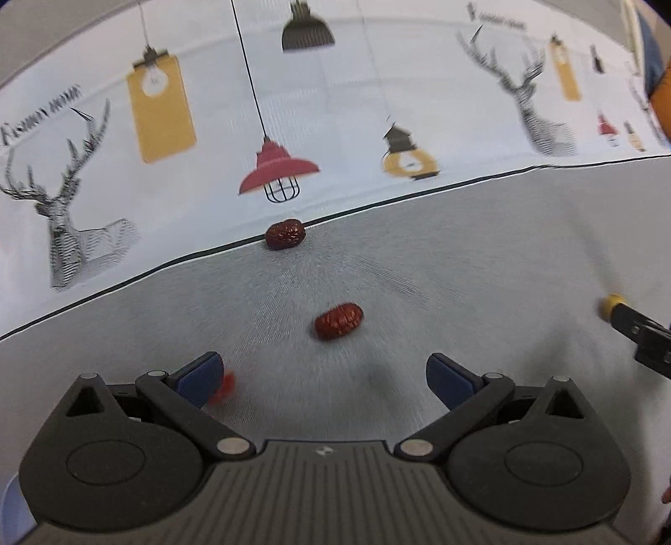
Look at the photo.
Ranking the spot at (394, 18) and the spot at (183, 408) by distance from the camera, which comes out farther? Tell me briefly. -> The spot at (394, 18).
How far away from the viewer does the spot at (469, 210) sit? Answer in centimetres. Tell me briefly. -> Around 26.8 cm.
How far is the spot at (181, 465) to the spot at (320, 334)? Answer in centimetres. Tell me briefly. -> Close to 15.8 cm.
